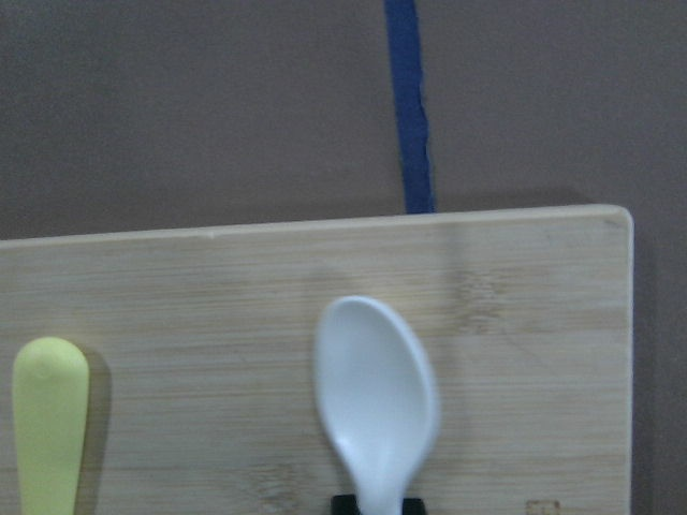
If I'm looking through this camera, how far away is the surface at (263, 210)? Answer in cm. That's 16.0cm.
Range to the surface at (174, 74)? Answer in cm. About 15.7cm.
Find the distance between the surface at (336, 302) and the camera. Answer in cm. About 14.3cm from the camera.
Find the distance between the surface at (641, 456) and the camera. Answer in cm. About 15.9cm from the camera.
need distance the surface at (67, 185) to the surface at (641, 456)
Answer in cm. The distance is about 20.5cm.
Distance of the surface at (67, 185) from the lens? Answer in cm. About 16.3cm from the camera.
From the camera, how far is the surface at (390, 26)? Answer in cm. It's about 15.0cm away.
